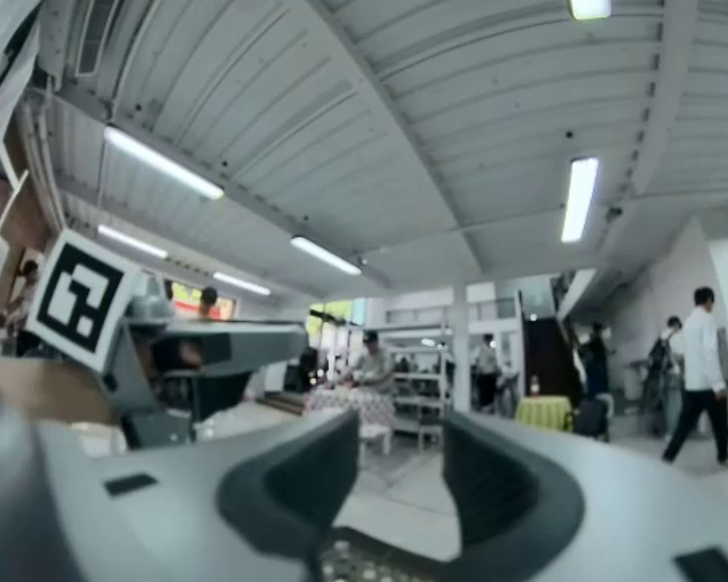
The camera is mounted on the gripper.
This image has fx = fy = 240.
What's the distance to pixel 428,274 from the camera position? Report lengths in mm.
4485
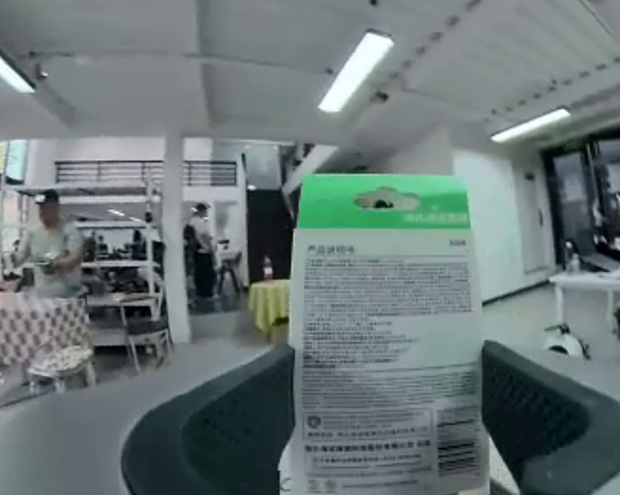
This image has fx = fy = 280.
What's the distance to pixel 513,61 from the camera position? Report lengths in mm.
2070
